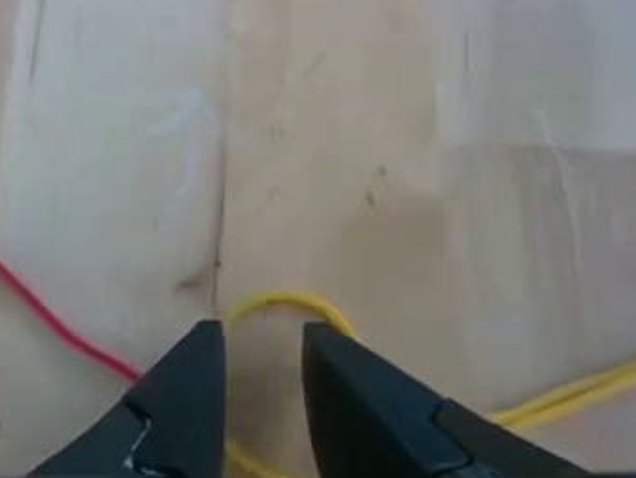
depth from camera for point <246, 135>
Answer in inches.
4.9 in
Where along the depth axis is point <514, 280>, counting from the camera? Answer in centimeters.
12.6 cm
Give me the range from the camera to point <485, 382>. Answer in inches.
4.7 in
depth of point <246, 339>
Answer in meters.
0.114 m
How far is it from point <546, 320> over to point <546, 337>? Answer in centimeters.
0.3 cm
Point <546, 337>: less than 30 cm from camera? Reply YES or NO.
YES
